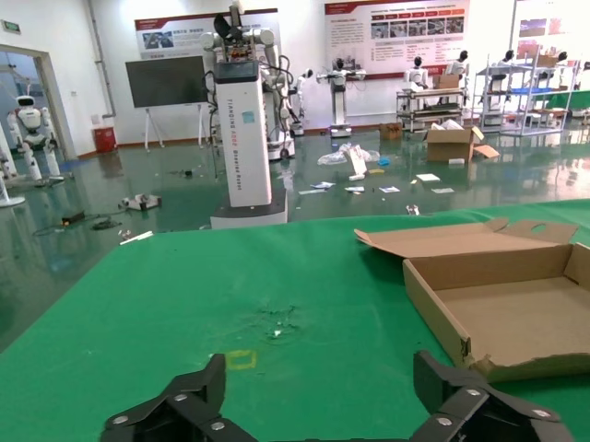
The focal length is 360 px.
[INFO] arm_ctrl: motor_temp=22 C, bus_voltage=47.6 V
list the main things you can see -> cardboard boxes, robots, dark screen, wall posters, shelves, gripper fingers
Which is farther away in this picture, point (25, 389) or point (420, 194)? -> point (420, 194)
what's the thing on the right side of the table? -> open cardboard box
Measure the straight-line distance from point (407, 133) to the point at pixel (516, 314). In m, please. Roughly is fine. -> 5.8 metres
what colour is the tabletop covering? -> green
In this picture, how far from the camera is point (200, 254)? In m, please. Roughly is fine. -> 0.7 metres
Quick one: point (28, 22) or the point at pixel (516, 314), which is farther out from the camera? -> point (28, 22)
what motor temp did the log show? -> The motor temp was 22 C.
